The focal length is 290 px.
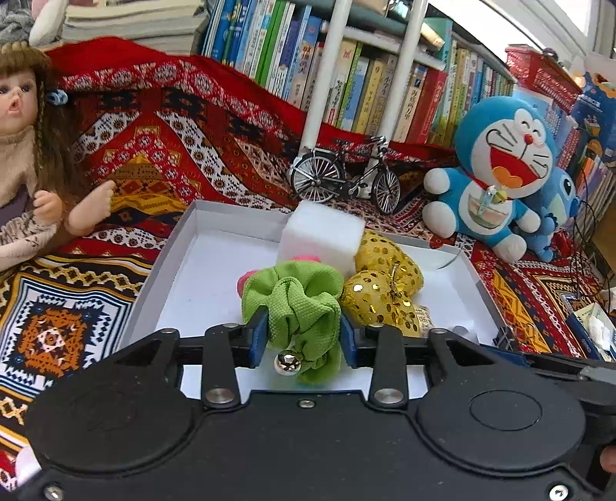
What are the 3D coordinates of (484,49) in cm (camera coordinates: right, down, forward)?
(31.8, -34.4, 35.0)

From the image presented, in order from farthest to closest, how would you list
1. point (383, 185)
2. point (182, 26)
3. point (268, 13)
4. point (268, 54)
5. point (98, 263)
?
point (383, 185)
point (268, 54)
point (268, 13)
point (182, 26)
point (98, 263)

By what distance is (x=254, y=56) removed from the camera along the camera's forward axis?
0.304 m

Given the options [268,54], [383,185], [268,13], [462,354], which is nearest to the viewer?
[462,354]

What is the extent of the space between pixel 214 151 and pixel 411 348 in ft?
1.107

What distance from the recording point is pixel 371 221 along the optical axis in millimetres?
372

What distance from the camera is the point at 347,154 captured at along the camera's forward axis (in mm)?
398

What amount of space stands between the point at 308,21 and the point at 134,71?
0.228m

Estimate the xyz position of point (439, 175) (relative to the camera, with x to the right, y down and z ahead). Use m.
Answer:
(0.191, -0.098, 0.373)

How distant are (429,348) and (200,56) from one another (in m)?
0.351

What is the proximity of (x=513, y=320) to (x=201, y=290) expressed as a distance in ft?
1.136

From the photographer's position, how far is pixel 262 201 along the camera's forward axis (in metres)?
0.354

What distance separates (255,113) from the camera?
340 millimetres

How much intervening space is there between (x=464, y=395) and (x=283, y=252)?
18.1 centimetres

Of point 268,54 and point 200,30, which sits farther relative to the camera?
point 268,54

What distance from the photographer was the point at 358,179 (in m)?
0.380

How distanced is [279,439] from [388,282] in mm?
186

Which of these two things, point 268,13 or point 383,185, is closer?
point 268,13

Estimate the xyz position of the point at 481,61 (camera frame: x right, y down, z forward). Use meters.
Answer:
(0.327, -0.339, 0.382)

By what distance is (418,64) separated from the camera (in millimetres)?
356

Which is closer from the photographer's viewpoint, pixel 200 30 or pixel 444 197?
pixel 200 30

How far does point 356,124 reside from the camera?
1.373 feet

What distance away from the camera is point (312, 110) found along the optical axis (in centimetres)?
34.2
